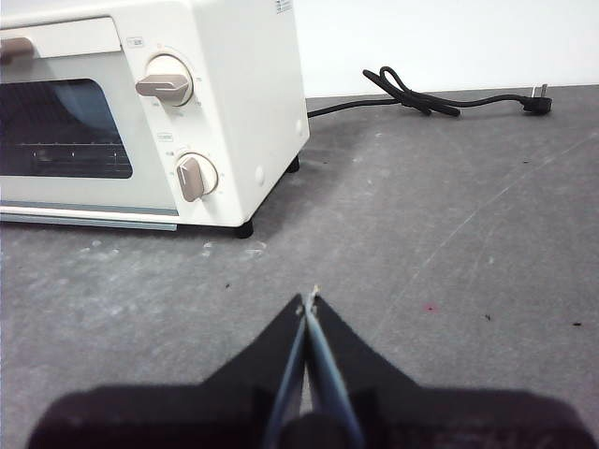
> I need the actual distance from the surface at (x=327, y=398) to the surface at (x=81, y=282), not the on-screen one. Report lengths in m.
0.343 meters.
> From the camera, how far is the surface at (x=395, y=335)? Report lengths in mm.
279 millimeters.
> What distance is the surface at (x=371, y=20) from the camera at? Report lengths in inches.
27.3 inches.
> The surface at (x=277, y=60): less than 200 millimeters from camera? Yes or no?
No.
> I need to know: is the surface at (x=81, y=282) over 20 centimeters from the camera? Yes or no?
Yes.
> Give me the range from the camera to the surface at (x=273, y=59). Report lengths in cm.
40.0 centimeters.
